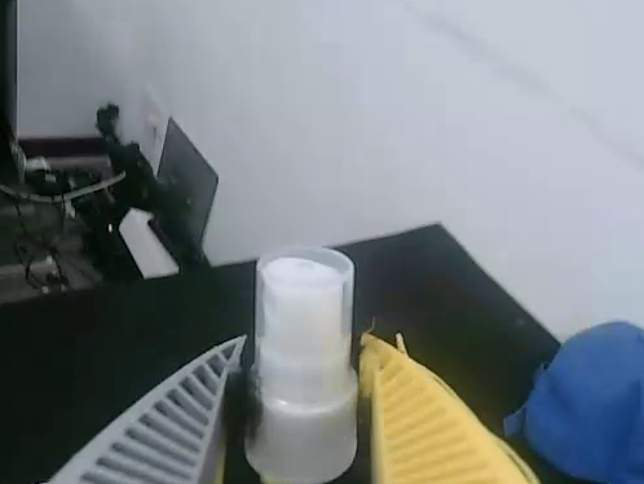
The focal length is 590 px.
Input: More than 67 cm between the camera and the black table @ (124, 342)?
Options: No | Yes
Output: No
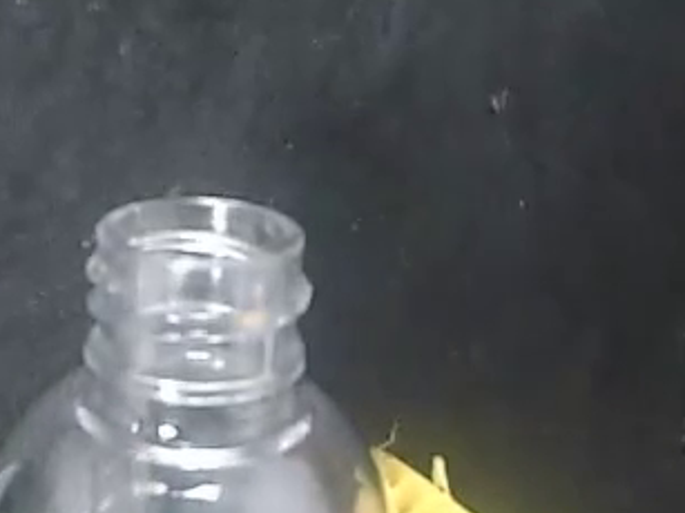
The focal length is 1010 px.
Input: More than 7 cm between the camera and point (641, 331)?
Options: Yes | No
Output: Yes
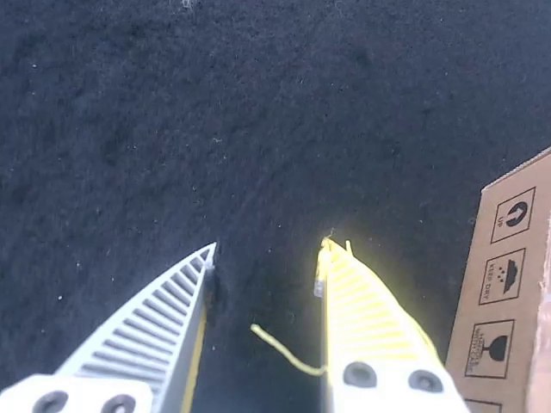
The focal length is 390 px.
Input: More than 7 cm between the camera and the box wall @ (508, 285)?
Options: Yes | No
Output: Yes
